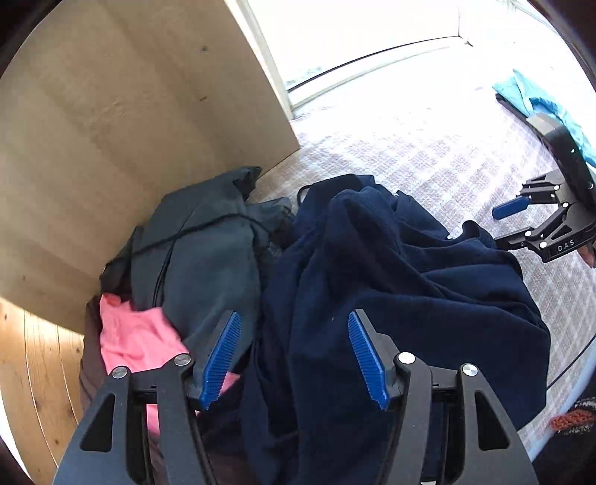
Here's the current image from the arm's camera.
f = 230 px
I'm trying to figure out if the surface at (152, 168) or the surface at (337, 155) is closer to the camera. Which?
the surface at (152, 168)
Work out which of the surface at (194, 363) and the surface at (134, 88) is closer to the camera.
the surface at (194, 363)
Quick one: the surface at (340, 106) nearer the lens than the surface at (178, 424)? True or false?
false
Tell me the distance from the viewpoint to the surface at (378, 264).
164 mm
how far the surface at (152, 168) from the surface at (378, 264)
260 mm
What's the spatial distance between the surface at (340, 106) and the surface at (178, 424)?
418 mm
